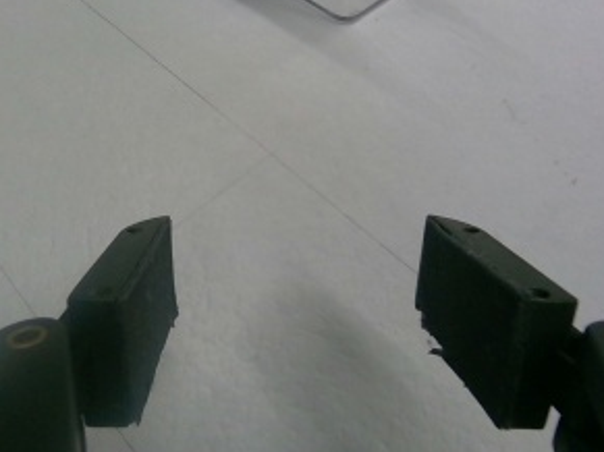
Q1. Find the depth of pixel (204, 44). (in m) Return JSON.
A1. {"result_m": 0.189}

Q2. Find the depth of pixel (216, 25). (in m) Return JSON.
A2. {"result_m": 0.196}

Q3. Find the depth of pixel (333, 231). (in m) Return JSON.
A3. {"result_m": 0.150}

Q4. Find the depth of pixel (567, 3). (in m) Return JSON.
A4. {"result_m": 0.227}

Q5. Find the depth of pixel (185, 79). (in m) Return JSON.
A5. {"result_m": 0.178}

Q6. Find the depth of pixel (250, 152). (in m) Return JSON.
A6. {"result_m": 0.163}

